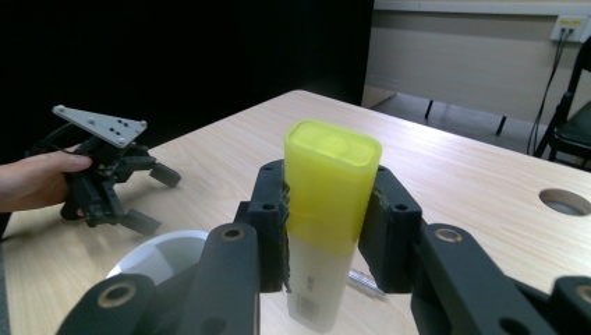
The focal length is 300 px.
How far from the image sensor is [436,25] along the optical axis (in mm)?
1526

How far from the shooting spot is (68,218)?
39.7 cm

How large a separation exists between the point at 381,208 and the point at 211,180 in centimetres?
40.7

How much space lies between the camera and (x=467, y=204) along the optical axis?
1.215 ft

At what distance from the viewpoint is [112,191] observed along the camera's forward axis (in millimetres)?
349

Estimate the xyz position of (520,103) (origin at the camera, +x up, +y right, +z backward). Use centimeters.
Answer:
(29.6, 106.1, -141.3)

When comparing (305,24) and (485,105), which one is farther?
(485,105)

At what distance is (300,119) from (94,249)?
0.403m

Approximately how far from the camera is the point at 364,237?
0.298 feet

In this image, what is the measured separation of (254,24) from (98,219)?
36.76 inches

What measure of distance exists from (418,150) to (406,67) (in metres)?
1.447

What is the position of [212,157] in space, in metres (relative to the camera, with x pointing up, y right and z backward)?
(0.017, -0.140, -0.516)

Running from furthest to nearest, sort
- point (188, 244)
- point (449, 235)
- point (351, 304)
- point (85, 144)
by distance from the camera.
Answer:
point (85, 144)
point (351, 304)
point (188, 244)
point (449, 235)

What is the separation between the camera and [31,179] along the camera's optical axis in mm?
327

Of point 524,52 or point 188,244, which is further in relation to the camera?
point 524,52

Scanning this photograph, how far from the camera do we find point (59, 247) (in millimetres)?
365

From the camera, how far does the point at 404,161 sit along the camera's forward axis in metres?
0.459
